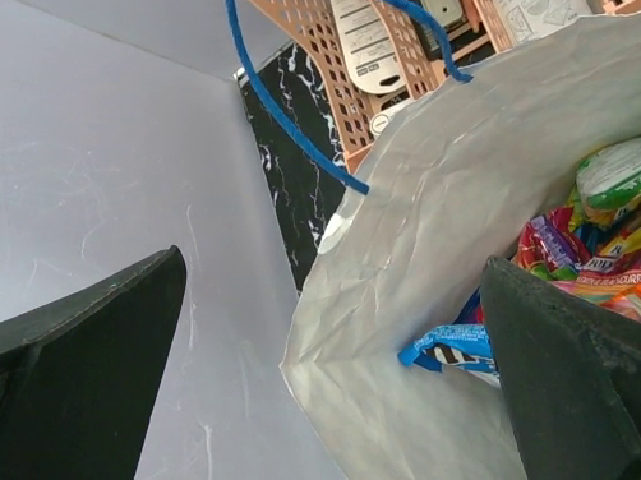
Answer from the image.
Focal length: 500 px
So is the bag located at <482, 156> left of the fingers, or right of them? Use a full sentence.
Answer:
For alignment with the bag located at <482, 156>, the direction of travel is right.
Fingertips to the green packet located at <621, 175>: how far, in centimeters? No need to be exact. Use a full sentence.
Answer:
The straight-line distance between the gripper tips and the green packet located at <621, 175> is 19 cm.
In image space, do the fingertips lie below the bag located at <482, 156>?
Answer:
Yes.
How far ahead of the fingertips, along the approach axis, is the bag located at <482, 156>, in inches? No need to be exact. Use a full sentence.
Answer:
The fingertips would draw even with the bag located at <482, 156> after a forward move of 5 in.
